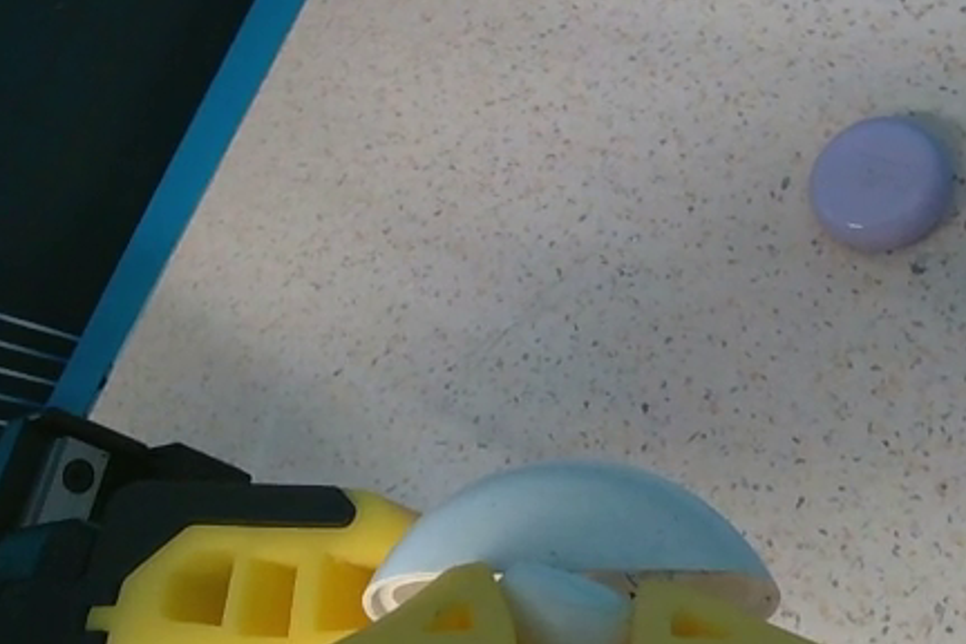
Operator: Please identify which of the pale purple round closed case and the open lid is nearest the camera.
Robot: the open lid
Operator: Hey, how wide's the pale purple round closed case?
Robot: 5 centimetres
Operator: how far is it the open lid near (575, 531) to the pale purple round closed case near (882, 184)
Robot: 25 centimetres
